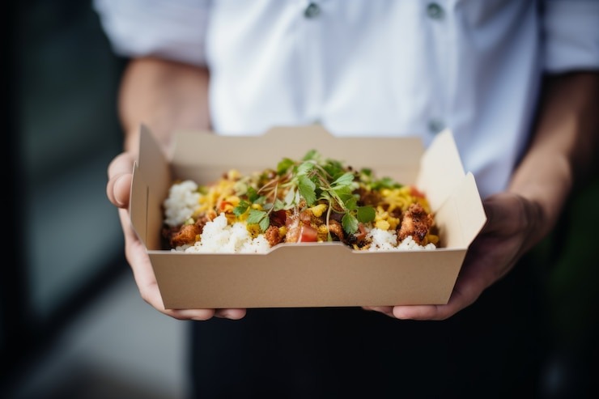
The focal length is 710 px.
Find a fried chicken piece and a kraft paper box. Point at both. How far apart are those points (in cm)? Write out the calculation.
Fried chicken piece: at (415, 223), depth ≈ 45.8 cm
Kraft paper box: at (307, 259), depth ≈ 41.7 cm
Difference across the image ≈ 7.3 cm
Depth difference = 45.8 − 41.7 = 4.1 cm
Distance = √(difference across the image² + depth difference²) = √(7.3² + 4.1²) = 8.4 cm
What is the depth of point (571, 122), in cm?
58.7
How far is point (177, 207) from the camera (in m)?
0.503
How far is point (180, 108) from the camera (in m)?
0.639
